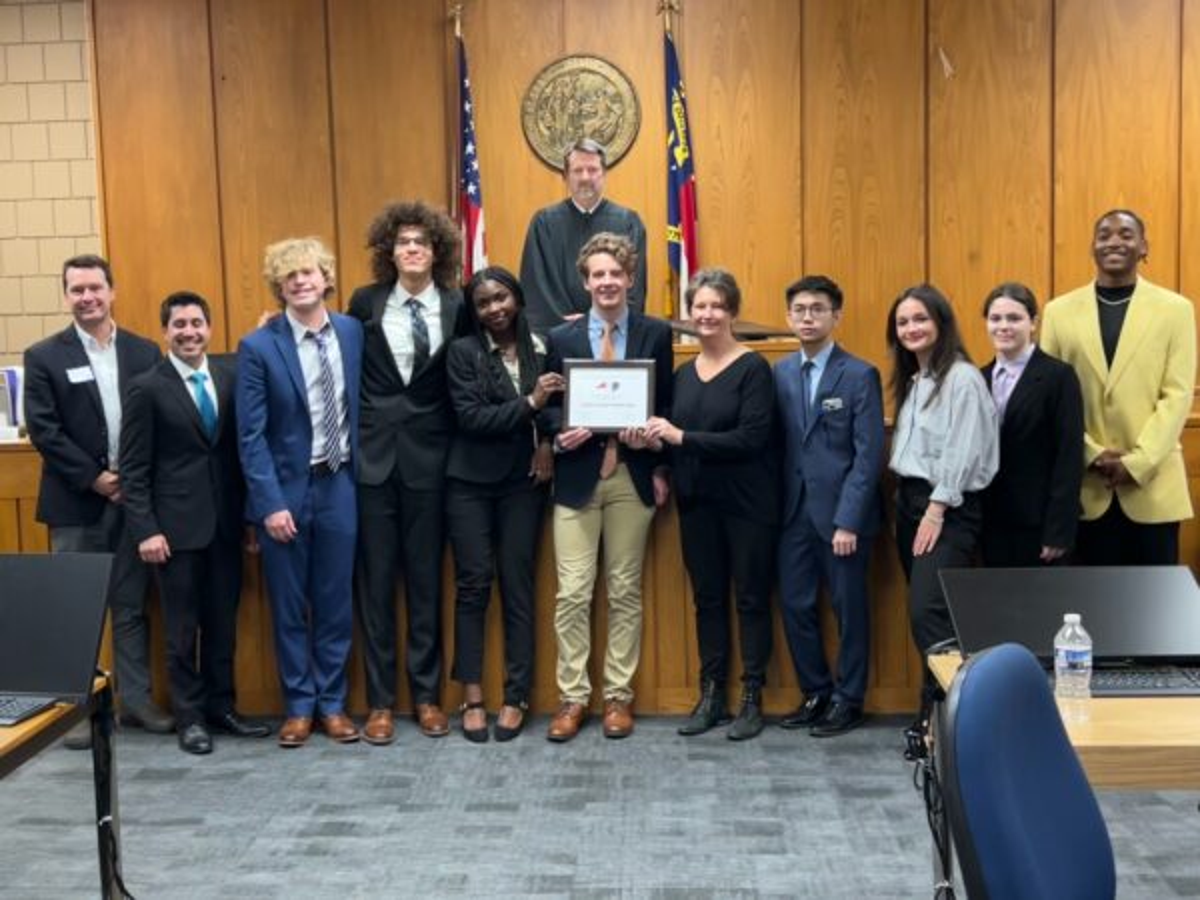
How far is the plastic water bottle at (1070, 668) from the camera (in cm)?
255.9
